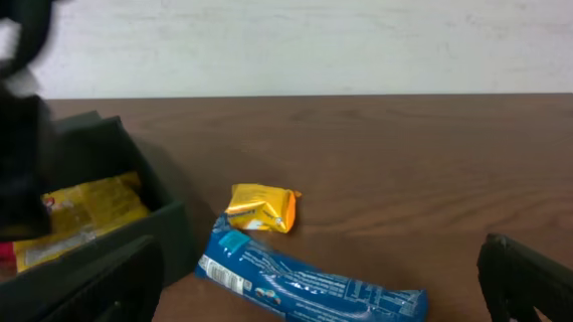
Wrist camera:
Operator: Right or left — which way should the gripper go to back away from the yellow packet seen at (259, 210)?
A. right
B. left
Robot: A.
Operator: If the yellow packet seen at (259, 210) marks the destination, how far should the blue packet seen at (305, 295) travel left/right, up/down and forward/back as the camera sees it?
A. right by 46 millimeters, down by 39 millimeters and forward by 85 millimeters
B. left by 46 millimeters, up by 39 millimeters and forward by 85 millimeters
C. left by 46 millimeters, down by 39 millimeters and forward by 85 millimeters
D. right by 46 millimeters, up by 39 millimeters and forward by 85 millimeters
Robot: B.
